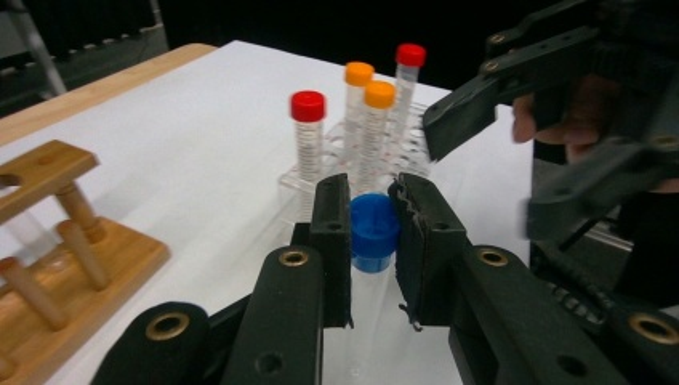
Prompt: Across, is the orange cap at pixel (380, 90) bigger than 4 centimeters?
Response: No.

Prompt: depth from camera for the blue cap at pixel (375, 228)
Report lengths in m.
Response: 0.089 meters.

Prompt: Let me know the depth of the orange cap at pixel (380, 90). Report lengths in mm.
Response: 227 millimeters.

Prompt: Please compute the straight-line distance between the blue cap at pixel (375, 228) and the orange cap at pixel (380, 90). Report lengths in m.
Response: 0.158 meters.

